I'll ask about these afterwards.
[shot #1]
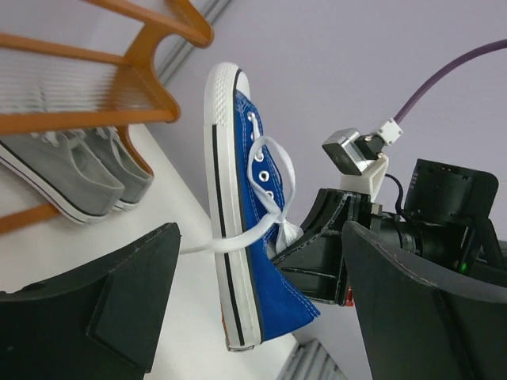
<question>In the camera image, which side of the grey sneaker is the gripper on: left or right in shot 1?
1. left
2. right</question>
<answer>2</answer>
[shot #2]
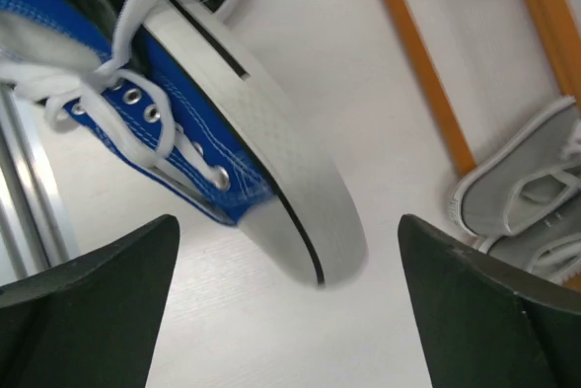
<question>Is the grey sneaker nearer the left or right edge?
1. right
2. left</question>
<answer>1</answer>
